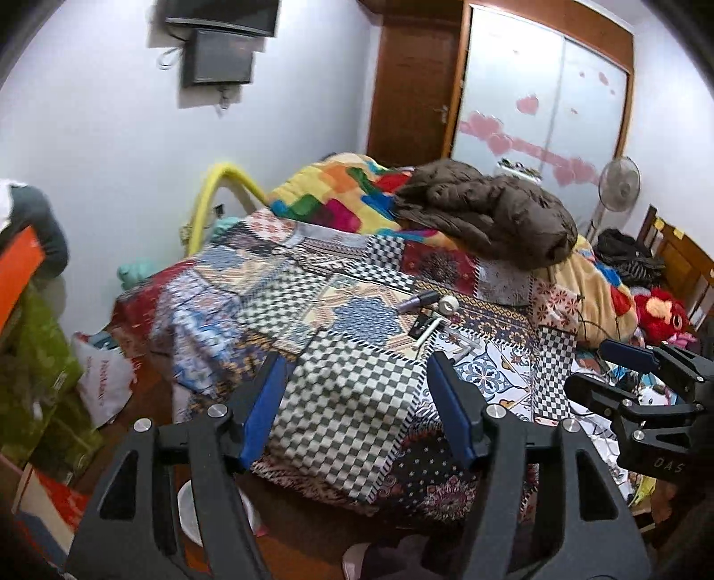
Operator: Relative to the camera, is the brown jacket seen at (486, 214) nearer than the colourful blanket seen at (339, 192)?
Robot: Yes.
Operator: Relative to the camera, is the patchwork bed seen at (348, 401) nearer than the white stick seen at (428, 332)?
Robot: Yes.
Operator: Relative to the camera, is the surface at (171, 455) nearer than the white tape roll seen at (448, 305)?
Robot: Yes.
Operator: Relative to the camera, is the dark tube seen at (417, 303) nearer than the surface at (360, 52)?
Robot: Yes.
